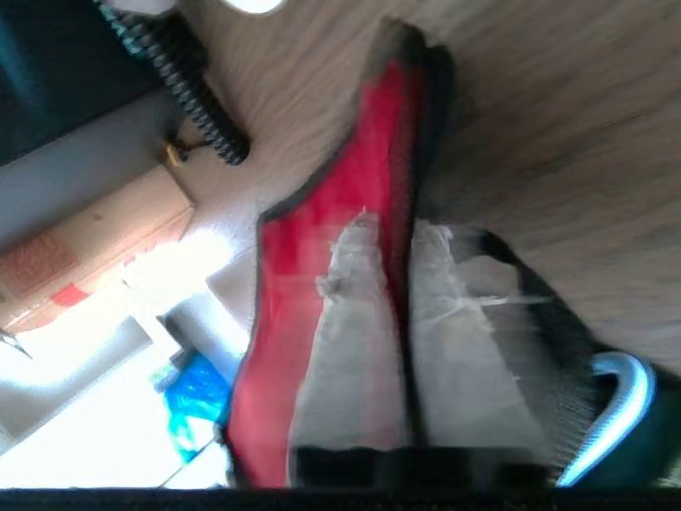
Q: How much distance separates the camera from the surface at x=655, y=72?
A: 0.122 metres
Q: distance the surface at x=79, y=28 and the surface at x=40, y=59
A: 0.031 metres
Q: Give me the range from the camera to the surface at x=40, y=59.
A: 0.270 metres
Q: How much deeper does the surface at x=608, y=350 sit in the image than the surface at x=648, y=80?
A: 0.066 metres
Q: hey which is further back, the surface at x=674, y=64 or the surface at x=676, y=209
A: The surface at x=676, y=209
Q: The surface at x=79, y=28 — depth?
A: 0.280 metres
